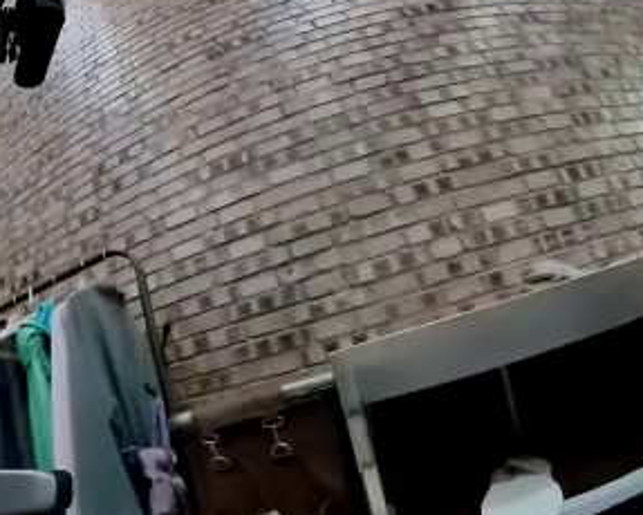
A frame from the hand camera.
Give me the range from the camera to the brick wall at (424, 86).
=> about 47.1 in
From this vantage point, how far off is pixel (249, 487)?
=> about 15.9 in
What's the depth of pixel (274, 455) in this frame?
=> about 16.3 in
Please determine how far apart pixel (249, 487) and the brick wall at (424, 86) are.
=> about 51.2 in
